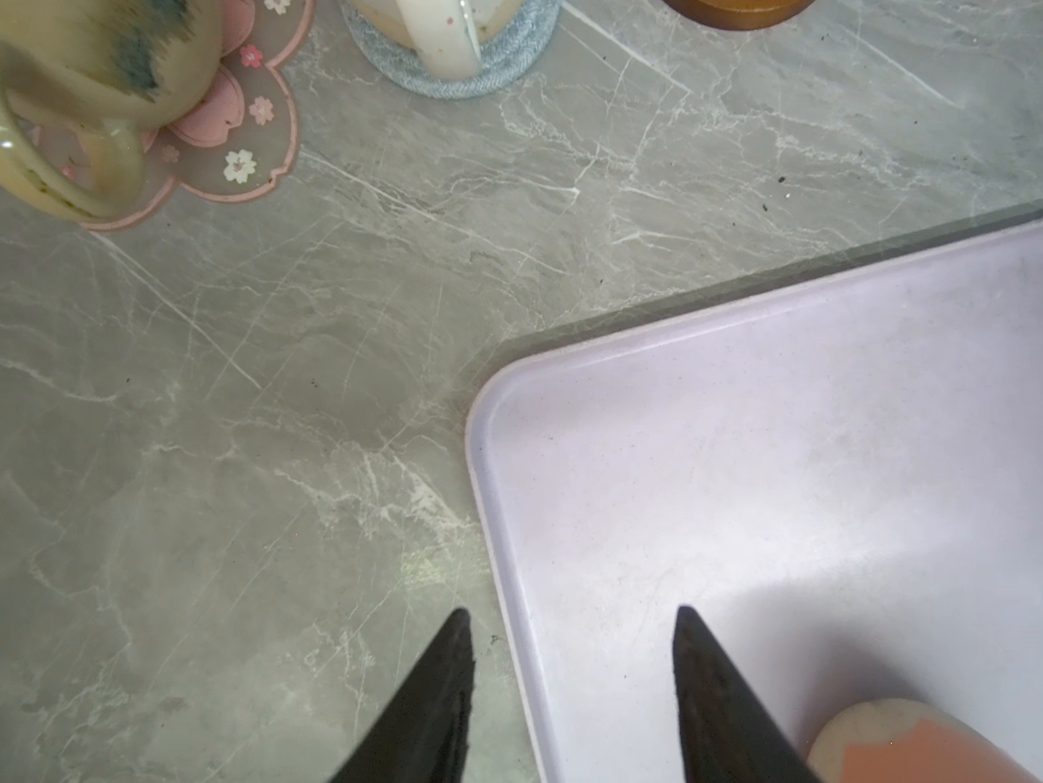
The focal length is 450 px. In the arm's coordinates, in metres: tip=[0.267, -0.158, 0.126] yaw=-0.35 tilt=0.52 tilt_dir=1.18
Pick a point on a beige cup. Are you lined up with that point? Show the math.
Beige cup: at (95, 58)
Spot straight below the gripper: (564, 510)
Error right in the image ≈ -0.156 m
Error up in the image ≈ 0.155 m
Image right, in the arm's axes = (cos(yaw), sin(yaw)) = (cos(-0.35), sin(-0.35)) = (0.939, -0.343)
Image up, in the arm's axes = (-sin(yaw), cos(yaw)) = (0.343, 0.939)
Move = error right · image right + error up · image up = -0.156 · (0.939, -0.343) + 0.155 · (0.343, 0.939) = (-0.093, 0.199) m
Target = tip + move = (0.267, -0.158) + (-0.093, 0.199) = (0.174, 0.041) m
Distance to move = √((-0.093)² + 0.199²) = 0.220 m
Lined up (within 0.02 m)? 0.220 ≥ 0.02, so no
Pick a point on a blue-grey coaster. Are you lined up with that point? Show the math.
Blue-grey coaster: at (516, 46)
Spot straight below the gripper: (564, 510)
Error right in the image ≈ -0.020 m
Error up in the image ≈ 0.198 m
Image right, in the arm's axes = (cos(yaw), sin(yaw)) = (cos(-0.35), sin(-0.35)) = (0.939, -0.343)
Image up, in the arm's axes = (-sin(yaw), cos(yaw)) = (0.343, 0.939)
Move = error right · image right + error up · image up = -0.020 · (0.939, -0.343) + 0.198 · (0.343, 0.939) = (0.049, 0.193) m
Target = tip + move = (0.267, -0.158) + (0.049, 0.193) = (0.316, 0.035) m
Distance to move = √(0.049² + 0.193²) = 0.199 m
Lined up (within 0.02 m)? 0.199 ≥ 0.02, so no
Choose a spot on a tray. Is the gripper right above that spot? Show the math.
Tray: at (855, 458)
Spot straight below the gripper: (564, 510)
Error right in the image ≈ 0.135 m
Error up in the image ≈ 0.021 m
Image right, in the arm's axes = (cos(yaw), sin(yaw)) = (cos(-0.35), sin(-0.35)) = (0.939, -0.343)
Image up, in the arm's axes = (-sin(yaw), cos(yaw)) = (0.343, 0.939)
Move = error right · image right + error up · image up = 0.135 · (0.939, -0.343) + 0.021 · (0.343, 0.939) = (0.134, -0.027) m
Target = tip + move = (0.267, -0.158) + (0.134, -0.027) = (0.401, -0.185) m
Distance to move = √(0.134² + (-0.027)²) = 0.137 m
Lined up (within 0.02 m)? 0.137 ≥ 0.02, so no
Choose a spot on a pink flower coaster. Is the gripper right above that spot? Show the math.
Pink flower coaster: at (224, 153)
Spot straight below the gripper: (564, 510)
Error right in the image ≈ -0.155 m
Error up in the image ≈ 0.155 m
Image right, in the arm's axes = (cos(yaw), sin(yaw)) = (cos(-0.35), sin(-0.35)) = (0.939, -0.343)
Image up, in the arm's axes = (-sin(yaw), cos(yaw)) = (0.343, 0.939)
Move = error right · image right + error up · image up = -0.155 · (0.939, -0.343) + 0.155 · (0.343, 0.939) = (-0.092, 0.199) m
Target = tip + move = (0.267, -0.158) + (-0.092, 0.199) = (0.175, 0.041) m
Distance to move = √((-0.092)² + 0.199²) = 0.219 m
Lined up (within 0.02 m)? 0.219 ≥ 0.02, so no
